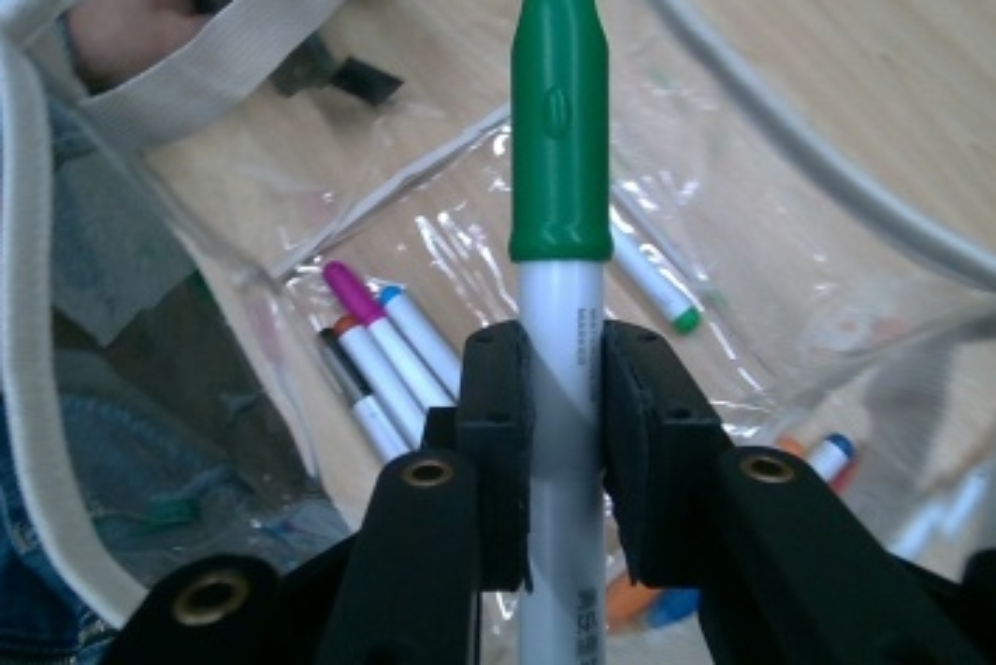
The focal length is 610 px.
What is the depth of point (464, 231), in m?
0.35
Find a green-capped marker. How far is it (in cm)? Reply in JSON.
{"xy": [559, 147], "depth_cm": 10.4}
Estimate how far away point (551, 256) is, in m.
0.11
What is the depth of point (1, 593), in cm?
25.4
